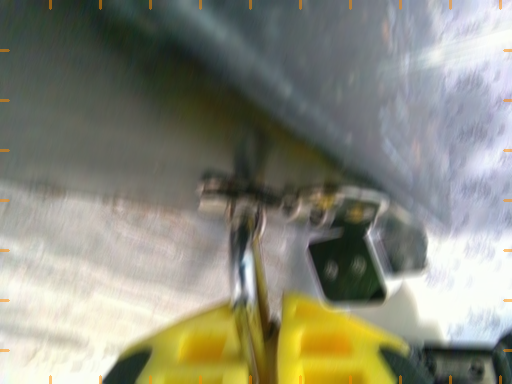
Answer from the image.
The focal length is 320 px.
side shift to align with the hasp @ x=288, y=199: Right: 0.6 centimetres.
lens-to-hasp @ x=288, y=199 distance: 7.9 centimetres.
